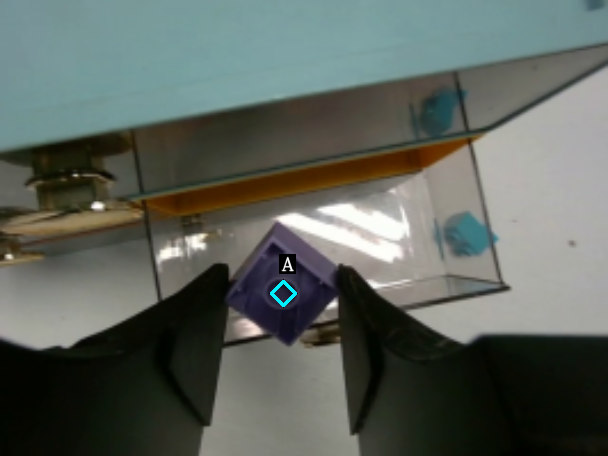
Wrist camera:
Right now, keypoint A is 0.6 inches from the gripper tips.
